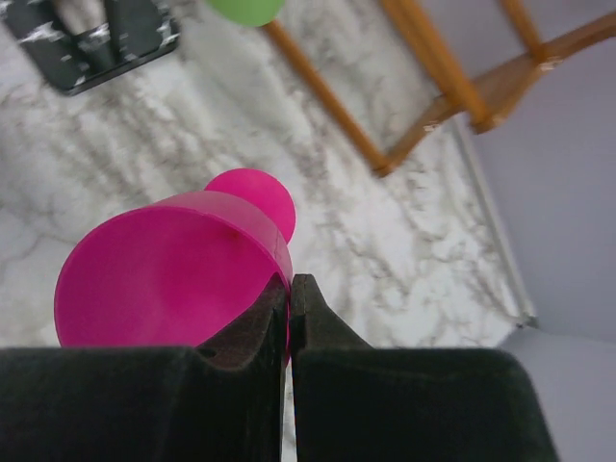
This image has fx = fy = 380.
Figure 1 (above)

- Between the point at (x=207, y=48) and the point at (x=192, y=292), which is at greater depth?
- the point at (x=207, y=48)
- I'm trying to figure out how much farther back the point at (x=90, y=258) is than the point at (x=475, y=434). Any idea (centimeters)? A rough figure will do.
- ~10 centimetres
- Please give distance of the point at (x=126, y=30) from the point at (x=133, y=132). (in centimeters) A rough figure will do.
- ~10 centimetres
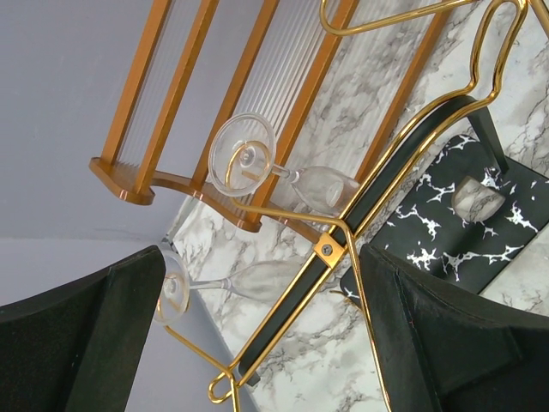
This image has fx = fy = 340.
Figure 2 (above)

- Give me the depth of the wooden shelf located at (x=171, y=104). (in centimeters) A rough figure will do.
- ~32 centimetres
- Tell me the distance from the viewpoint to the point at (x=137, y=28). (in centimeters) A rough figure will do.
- ~47 centimetres
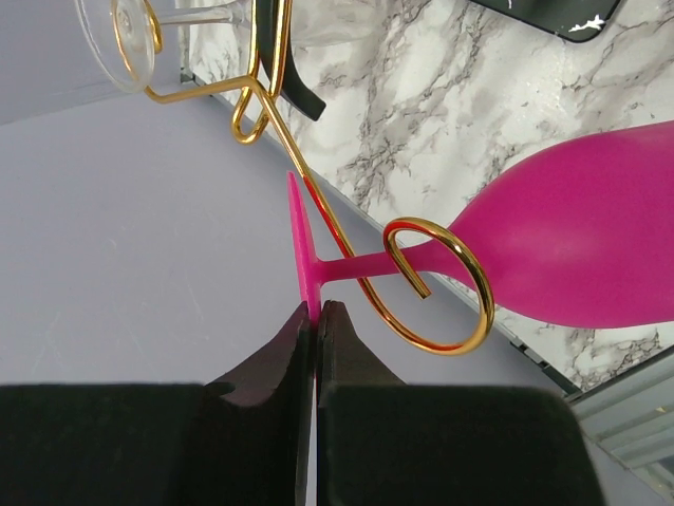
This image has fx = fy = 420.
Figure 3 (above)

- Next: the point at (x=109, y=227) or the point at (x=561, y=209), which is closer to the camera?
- the point at (x=561, y=209)
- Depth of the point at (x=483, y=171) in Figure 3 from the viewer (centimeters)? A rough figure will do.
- ~42 centimetres
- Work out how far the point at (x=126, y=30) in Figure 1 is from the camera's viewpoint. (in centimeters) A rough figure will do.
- ~37 centimetres
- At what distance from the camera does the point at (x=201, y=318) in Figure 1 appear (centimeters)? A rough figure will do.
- ~18 centimetres
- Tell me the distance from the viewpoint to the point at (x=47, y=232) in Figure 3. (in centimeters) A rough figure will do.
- ~45 centimetres
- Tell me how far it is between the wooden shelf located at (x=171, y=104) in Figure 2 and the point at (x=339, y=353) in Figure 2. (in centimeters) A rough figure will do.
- ~41 centimetres
